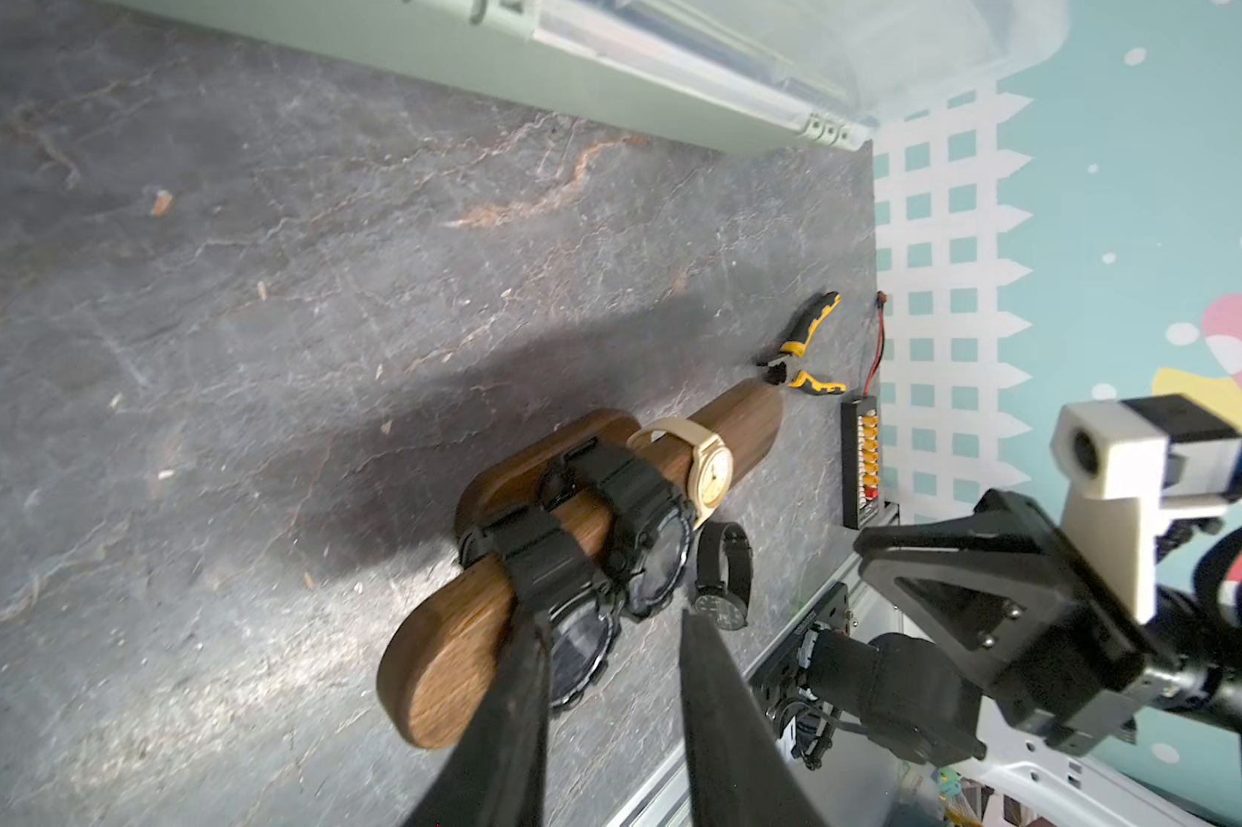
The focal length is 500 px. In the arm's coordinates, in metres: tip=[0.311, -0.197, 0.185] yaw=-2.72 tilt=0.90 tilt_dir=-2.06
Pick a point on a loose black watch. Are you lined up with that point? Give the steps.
Loose black watch: pixel (725, 575)
Spot straight below the gripper: (336, 500)
Offset right in the picture ≈ 0.273 m
Offset up in the picture ≈ -0.094 m
Picture right, in the arm's axes = (cos(yaw), sin(yaw)) = (cos(-2.72), sin(-2.72)) = (-0.912, -0.409)
Picture up, in the arm's axes = (-sin(yaw), cos(yaw)) = (0.409, -0.912)
Move = offset right * picture right + offset up * picture up = 0.273 * (-0.912, -0.409) + (-0.094) * (0.409, -0.912) = (-0.287, -0.026) m
Target = tip + move = (0.311, -0.197) + (-0.287, -0.026) = (0.024, -0.223) m
Distance to move = sqrt((-0.287)^2 + (-0.026)^2) = 0.288 m
Lined up (within 0.02 m)? 0.288 >= 0.02, so no
